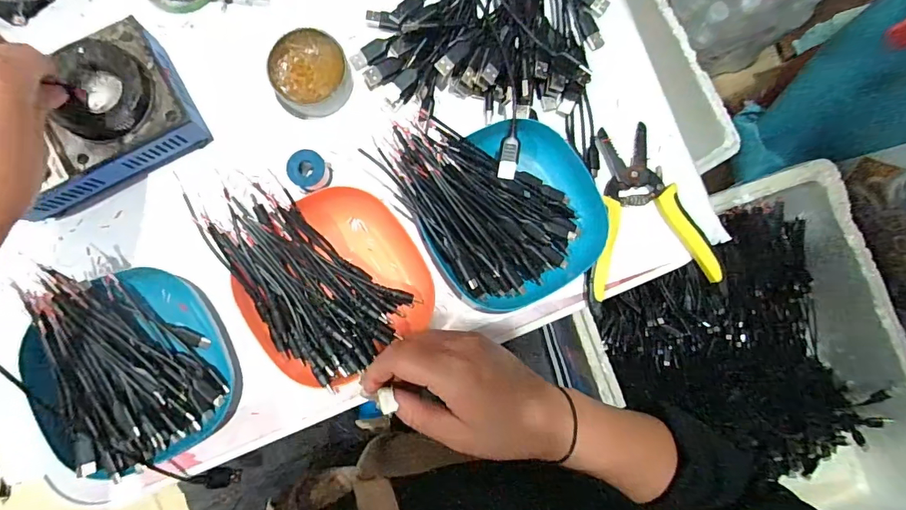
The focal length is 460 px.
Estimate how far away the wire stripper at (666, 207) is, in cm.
39.3
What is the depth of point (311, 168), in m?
0.363
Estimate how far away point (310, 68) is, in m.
0.370
